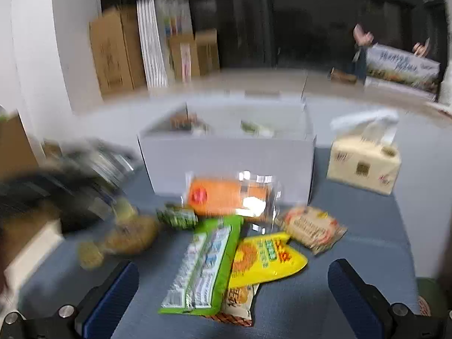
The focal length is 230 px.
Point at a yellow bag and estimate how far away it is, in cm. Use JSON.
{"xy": [265, 255], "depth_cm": 26.1}
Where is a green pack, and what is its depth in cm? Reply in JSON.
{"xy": [202, 270], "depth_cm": 24.5}
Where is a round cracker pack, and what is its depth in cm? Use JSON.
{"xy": [314, 225], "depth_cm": 28.7}
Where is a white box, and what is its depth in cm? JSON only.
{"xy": [228, 162], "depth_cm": 34.7}
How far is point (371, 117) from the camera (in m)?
0.323
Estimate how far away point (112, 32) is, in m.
0.668
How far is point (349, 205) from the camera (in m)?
0.349
